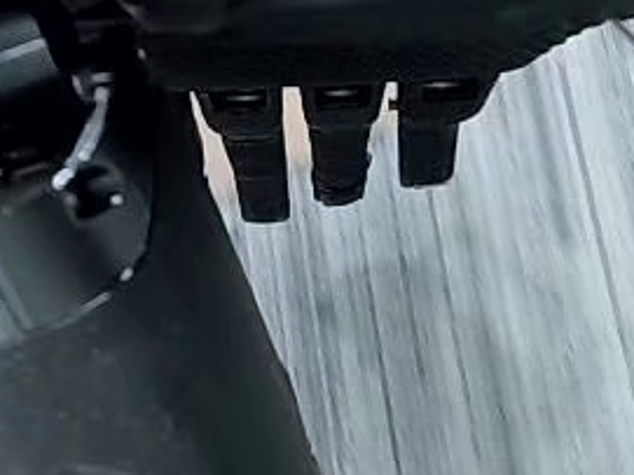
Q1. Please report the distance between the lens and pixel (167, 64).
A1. 69 millimetres.

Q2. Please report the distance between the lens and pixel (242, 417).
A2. 71 millimetres.

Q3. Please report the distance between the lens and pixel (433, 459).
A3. 567 millimetres.

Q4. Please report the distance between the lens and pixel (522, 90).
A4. 612 millimetres.

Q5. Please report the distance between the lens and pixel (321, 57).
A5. 71 millimetres.

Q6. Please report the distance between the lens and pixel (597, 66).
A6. 603 millimetres.

